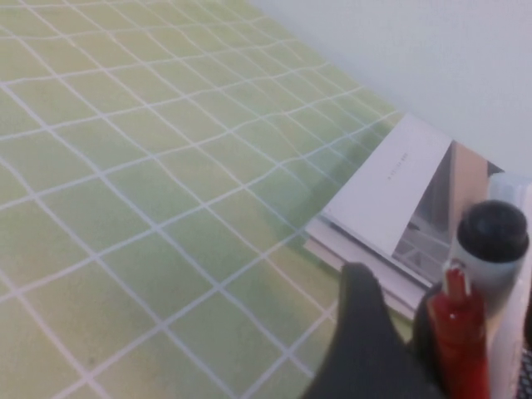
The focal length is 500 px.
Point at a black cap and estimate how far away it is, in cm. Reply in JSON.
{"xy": [492, 228], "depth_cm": 11.6}
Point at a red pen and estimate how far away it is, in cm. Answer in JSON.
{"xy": [457, 312], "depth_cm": 11.8}
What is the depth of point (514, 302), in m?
0.121
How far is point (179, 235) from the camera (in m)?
0.275
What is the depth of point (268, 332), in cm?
24.9
